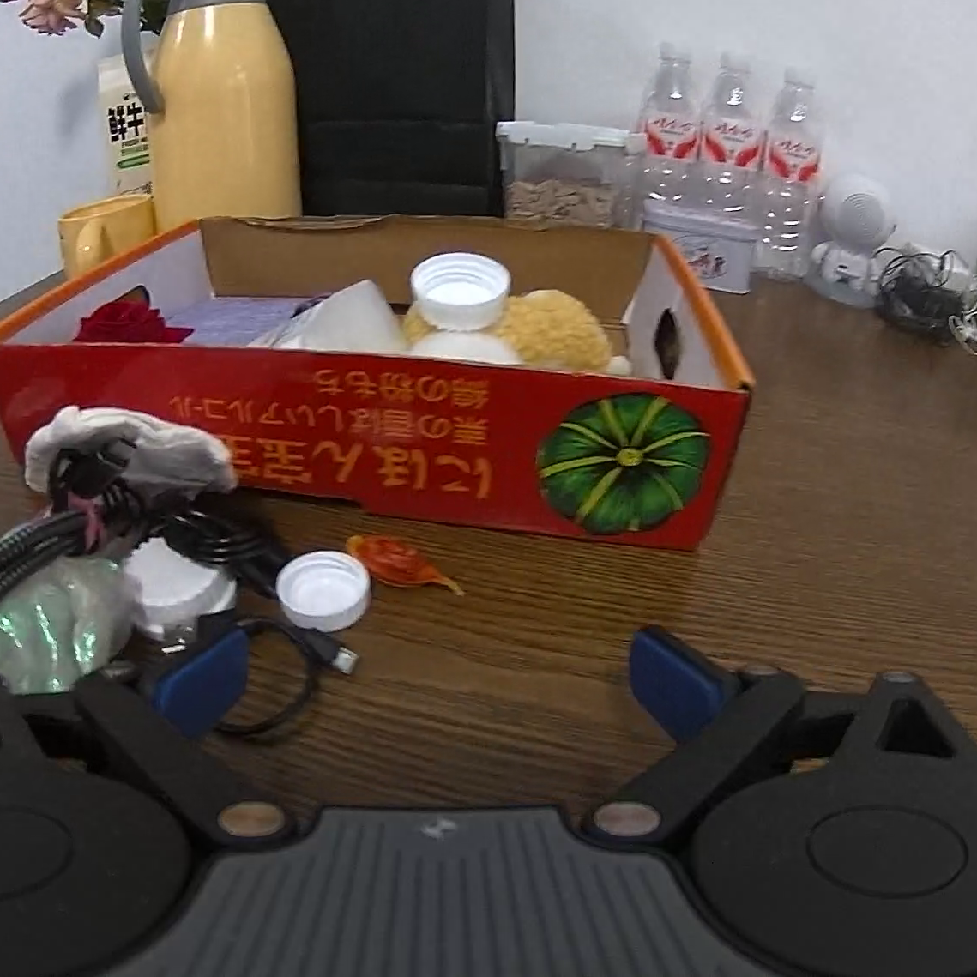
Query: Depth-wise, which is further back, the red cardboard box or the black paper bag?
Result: The black paper bag
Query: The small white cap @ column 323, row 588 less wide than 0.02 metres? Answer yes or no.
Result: No
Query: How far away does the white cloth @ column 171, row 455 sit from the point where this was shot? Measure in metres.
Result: 0.191 metres
